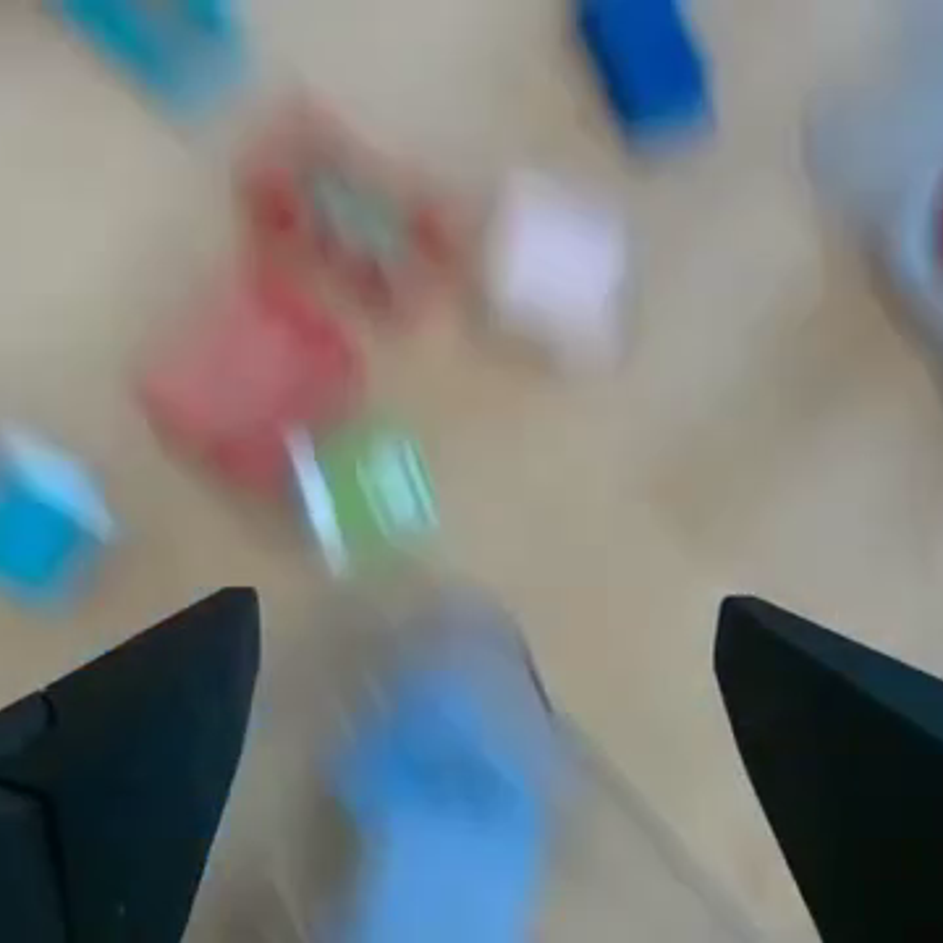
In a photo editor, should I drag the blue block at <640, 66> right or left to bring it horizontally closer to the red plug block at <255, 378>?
Left
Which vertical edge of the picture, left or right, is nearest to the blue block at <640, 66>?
Right
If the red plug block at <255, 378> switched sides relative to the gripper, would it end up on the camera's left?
No
